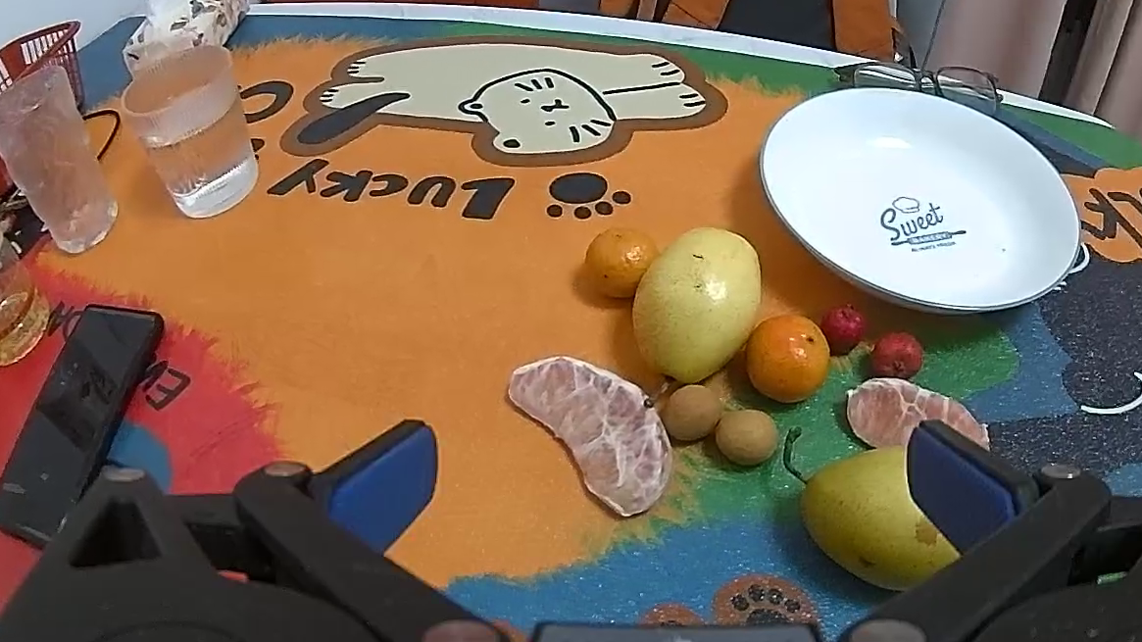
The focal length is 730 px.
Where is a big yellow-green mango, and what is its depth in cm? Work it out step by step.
Pixel: (697, 303)
Opposite edges: (656, 370), (739, 234)
Span in the image = √((739 − 656)² + (370 − 234)²) = 159 px
Real span ≈ 7.7 cm
Distance from the camera = focal length × real span / span in the image = 730 × 7.7 / 159 = 35.4 cm
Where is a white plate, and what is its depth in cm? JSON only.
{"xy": [996, 149], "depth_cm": 46.8}
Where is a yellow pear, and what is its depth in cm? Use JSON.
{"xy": [864, 521], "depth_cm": 26.3}
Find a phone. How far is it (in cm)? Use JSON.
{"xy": [79, 409], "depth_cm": 30.9}
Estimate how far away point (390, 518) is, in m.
0.115
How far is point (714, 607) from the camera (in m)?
0.281
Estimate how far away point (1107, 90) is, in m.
1.574
